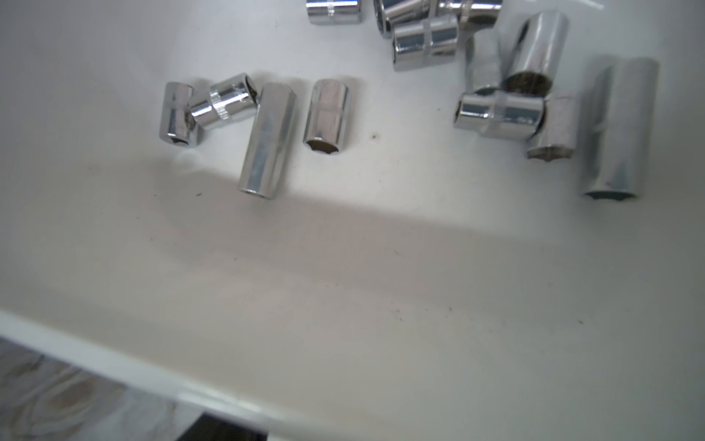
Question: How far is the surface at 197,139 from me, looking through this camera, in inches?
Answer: 5.0 inches, roughly.

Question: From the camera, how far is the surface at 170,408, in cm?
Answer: Close to 12.0 centimeters.

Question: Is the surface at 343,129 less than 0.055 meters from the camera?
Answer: No

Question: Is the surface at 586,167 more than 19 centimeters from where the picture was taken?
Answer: No

